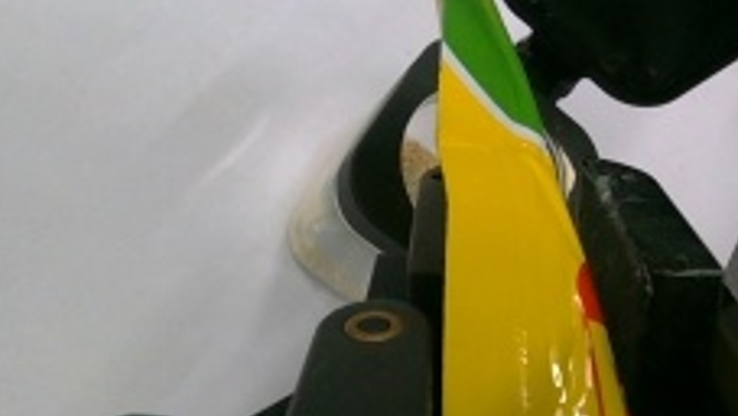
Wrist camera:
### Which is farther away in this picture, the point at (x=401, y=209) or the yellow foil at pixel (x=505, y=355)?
point at (x=401, y=209)

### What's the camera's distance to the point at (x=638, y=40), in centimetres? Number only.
20.9

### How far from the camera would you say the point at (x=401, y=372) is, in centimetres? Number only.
6.9

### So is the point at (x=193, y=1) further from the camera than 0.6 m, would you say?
No

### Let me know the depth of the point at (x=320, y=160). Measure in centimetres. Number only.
28.7

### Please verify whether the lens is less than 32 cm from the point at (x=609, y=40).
Yes

